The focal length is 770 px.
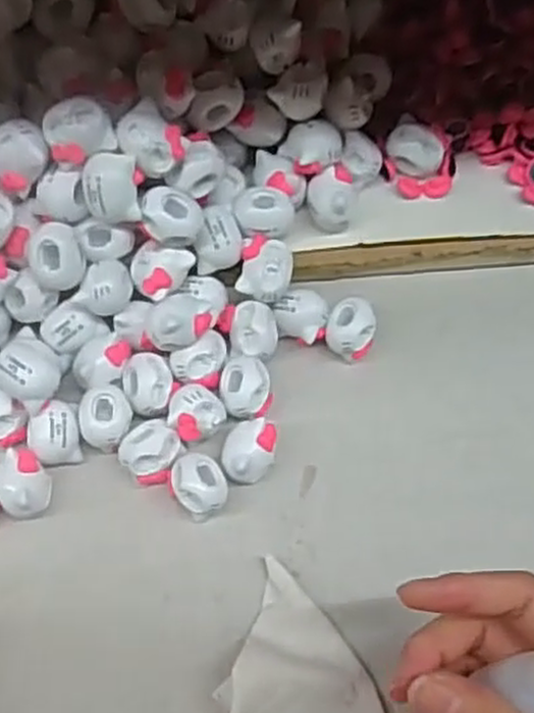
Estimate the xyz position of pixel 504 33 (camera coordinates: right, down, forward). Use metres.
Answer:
(0.107, -0.142, 0.374)

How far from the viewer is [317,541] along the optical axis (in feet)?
1.023

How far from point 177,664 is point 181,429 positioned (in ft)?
0.303

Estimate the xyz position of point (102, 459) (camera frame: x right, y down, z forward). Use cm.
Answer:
(-6.9, 4.4, 32.0)

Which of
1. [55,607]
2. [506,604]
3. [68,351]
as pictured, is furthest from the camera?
[68,351]

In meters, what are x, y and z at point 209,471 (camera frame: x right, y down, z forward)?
(-0.023, 0.047, 0.305)

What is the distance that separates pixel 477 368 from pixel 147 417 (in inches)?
5.86

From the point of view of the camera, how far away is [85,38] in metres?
0.324

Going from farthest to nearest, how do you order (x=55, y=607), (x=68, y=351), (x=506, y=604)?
(x=68, y=351), (x=55, y=607), (x=506, y=604)

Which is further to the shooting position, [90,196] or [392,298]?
[392,298]

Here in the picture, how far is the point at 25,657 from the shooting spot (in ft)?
0.935

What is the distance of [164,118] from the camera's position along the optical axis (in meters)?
0.317

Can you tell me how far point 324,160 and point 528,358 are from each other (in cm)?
12.6

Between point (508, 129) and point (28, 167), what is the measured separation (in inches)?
8.40

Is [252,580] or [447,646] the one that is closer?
[447,646]

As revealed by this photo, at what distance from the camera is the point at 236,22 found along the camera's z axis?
0.326m

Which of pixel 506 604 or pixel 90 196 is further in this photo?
pixel 90 196

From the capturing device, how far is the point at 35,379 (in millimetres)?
297

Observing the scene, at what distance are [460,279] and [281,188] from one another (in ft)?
0.304

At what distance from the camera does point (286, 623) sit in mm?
288

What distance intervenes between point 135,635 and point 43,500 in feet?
0.212

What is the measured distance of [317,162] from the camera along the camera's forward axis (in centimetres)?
33.7

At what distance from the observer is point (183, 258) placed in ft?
1.081
